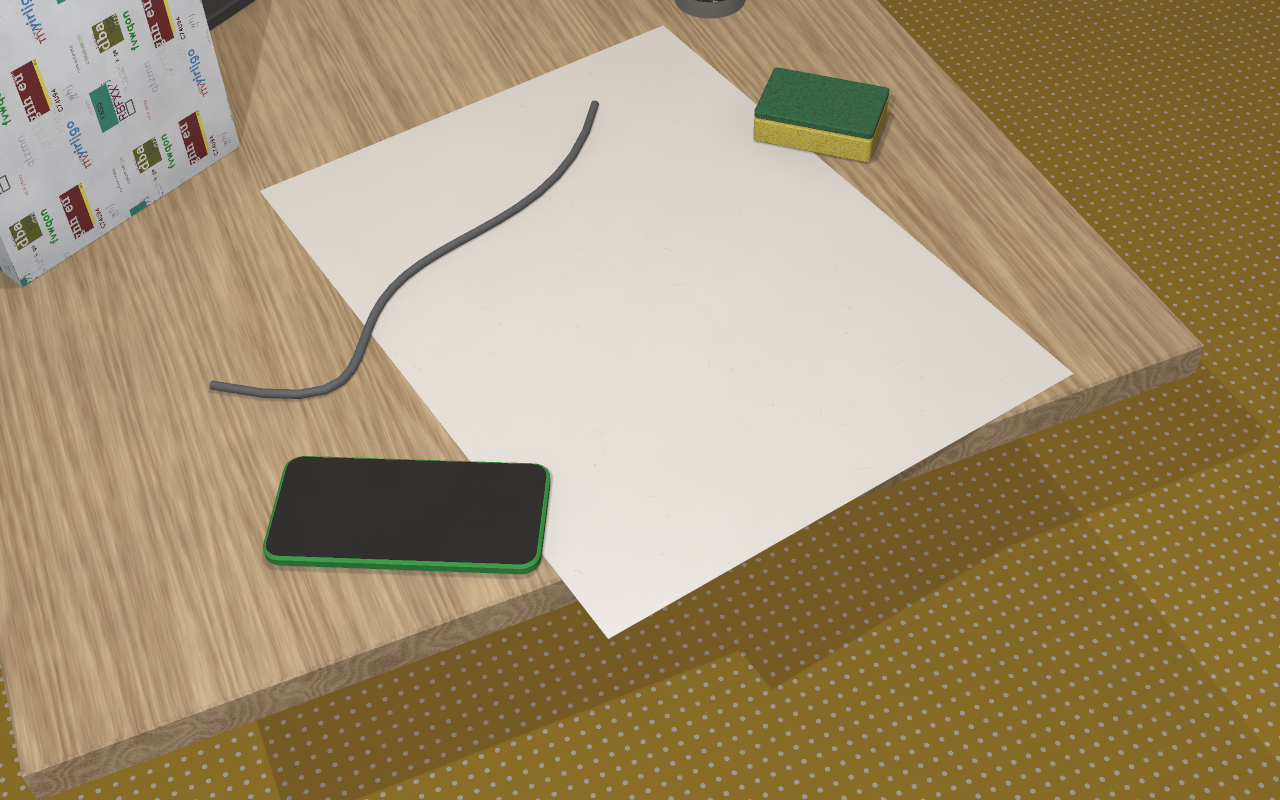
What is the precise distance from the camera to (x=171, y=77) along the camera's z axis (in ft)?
3.489

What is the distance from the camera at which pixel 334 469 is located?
0.928 m

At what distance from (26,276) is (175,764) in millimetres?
677

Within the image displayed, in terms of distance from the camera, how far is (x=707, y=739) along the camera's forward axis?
156.3 centimetres

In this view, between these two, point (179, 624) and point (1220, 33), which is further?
point (1220, 33)

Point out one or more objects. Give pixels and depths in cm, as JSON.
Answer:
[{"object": "phone", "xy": [409, 515], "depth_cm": 90.4}]

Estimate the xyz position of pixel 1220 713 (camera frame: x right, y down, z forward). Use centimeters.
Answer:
(57.9, 31.3, 157.0)

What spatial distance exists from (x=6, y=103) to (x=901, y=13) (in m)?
1.664

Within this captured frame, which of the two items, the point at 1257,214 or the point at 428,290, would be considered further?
the point at 1257,214

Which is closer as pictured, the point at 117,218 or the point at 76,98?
the point at 76,98

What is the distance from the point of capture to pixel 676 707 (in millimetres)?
1588

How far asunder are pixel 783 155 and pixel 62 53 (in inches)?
19.14

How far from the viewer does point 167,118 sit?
1.078m

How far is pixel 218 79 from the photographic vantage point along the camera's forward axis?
1.097 metres

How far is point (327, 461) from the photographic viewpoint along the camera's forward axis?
3.058 feet

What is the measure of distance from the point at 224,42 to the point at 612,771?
2.540ft

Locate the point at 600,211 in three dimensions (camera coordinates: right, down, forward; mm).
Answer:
(-27, -130, 1088)

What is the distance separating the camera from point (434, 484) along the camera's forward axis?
91.9 cm
